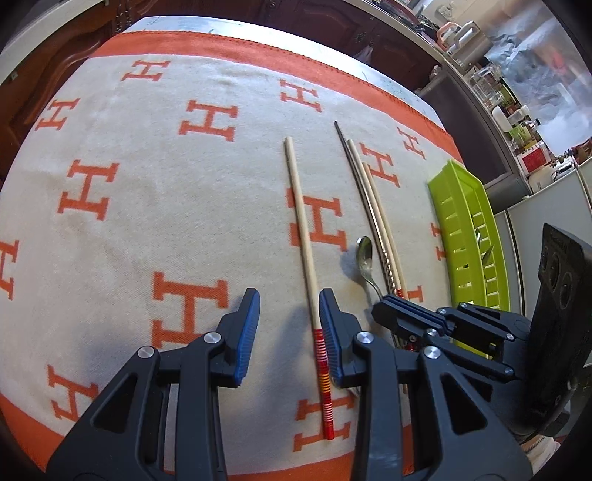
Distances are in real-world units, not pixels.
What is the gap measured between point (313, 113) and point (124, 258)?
214 millimetres

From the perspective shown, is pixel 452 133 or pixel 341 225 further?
pixel 452 133

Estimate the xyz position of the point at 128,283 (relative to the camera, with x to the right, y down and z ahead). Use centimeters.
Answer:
(-9.5, 3.1, 10.7)

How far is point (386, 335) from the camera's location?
15.7cm

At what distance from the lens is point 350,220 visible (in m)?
0.18

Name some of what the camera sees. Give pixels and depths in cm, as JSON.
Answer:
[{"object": "spoon", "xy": [365, 255], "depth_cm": 16.3}, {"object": "lone chopstick", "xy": [302, 226], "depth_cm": 16.0}]

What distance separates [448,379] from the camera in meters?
0.05

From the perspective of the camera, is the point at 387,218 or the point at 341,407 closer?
the point at 341,407

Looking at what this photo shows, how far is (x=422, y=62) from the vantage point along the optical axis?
67.6cm

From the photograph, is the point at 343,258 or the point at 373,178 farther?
the point at 373,178

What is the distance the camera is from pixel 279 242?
15.2 cm

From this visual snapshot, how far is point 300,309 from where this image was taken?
0.14 m

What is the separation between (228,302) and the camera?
0.416 feet

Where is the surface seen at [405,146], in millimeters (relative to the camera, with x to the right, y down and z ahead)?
(156, -116, 263)

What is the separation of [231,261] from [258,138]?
10.3 centimetres

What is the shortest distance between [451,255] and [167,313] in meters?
0.28

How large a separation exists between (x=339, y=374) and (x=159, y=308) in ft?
0.34

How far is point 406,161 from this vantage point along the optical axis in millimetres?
248
